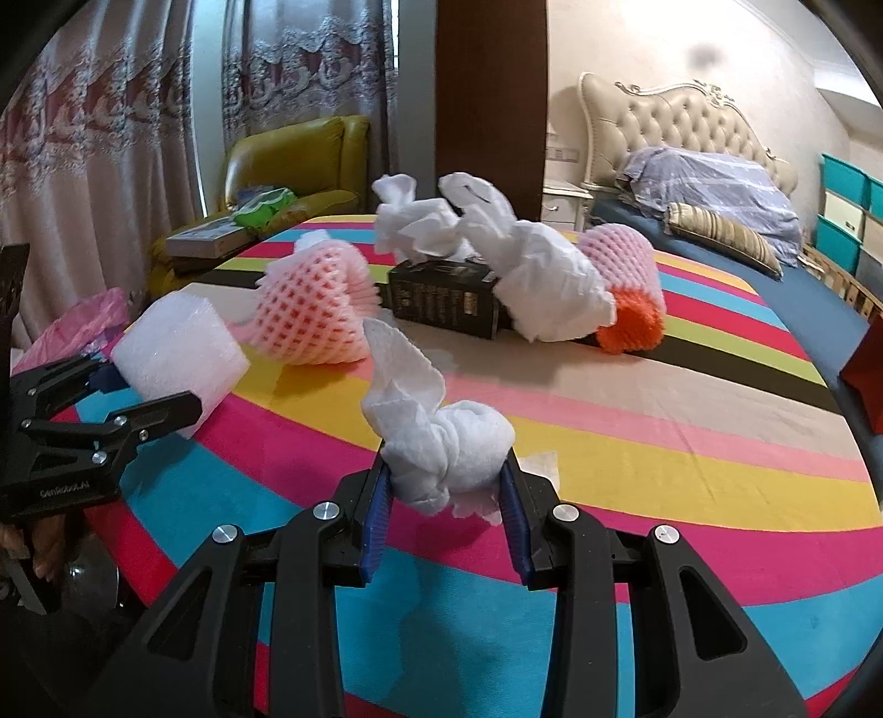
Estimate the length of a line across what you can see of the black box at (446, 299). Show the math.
Physical size ≈ 4.9 cm
Opposite edges: (440, 327), (455, 261)
Apparent size = √((455 − 440)² + (327 − 261)²) = 68 px
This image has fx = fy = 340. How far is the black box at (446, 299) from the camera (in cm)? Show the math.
Distance from the camera = focal length × physical size ÷ apparent size = 340 × 4.9 ÷ 68 = 24.5 cm
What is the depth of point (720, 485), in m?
0.133
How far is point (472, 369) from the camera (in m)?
0.215
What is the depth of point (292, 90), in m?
1.323
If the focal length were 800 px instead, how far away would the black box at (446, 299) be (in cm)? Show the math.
Distance from the camera = focal length × physical size ÷ apparent size = 800 × 4.9 ÷ 68 = 57.6 cm
